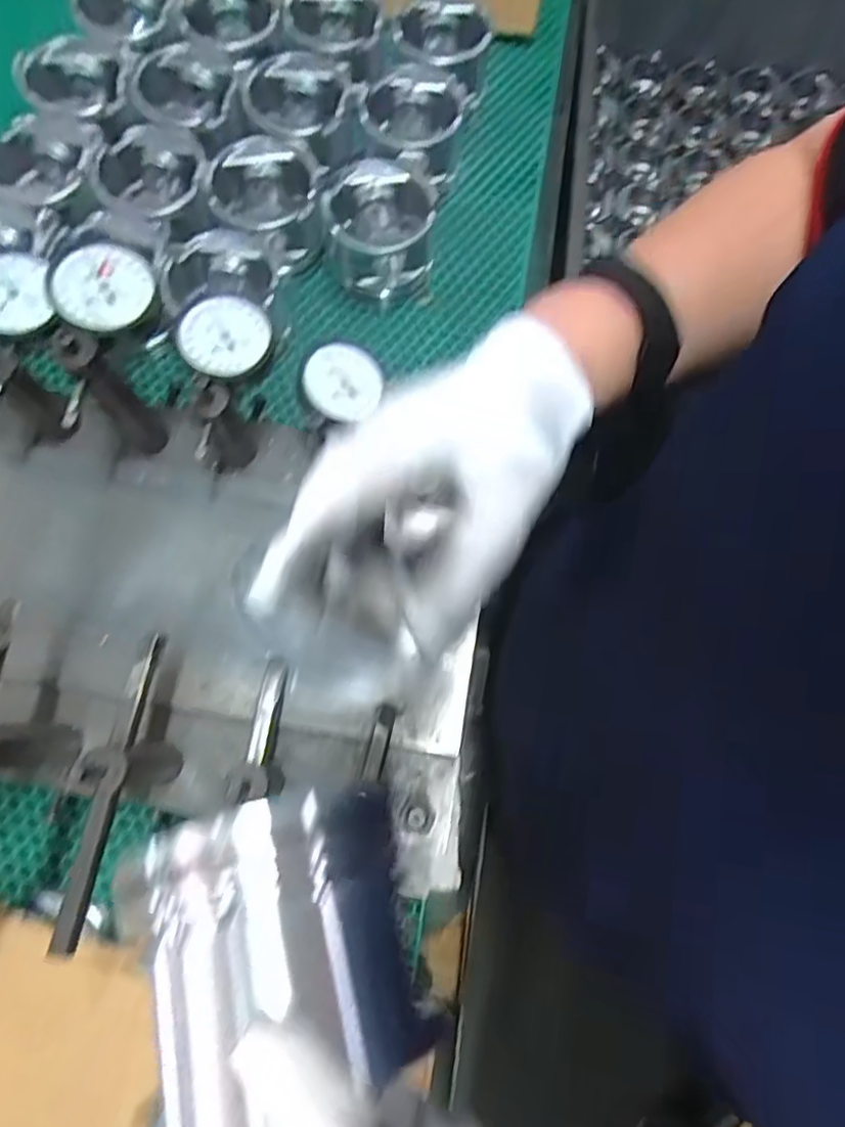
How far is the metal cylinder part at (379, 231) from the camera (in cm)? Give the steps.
Edge pixels: (382, 158), (382, 307)
Actual span: about 13.6 cm
Span in the image = 307 - 158 = 149 px
Focal length: about 650 px
Distance from the camera = focal length * actual span / span in the image = 650 * 13.6 / 149 = 59.3 cm
